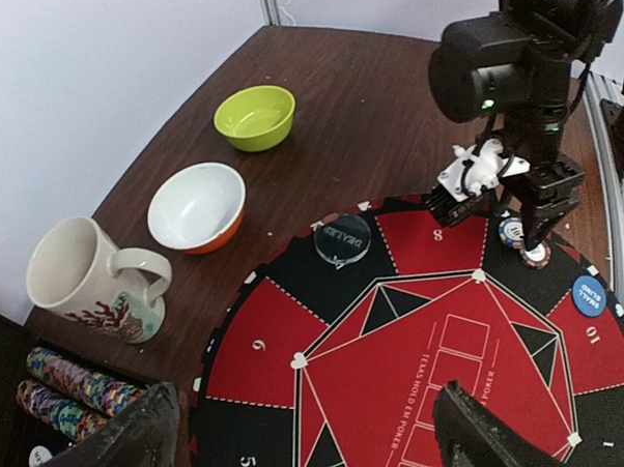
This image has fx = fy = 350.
closer to gripper tips (the mug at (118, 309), the blue disc): mug
the white bowl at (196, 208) distance from fingertips (cm): 35.2
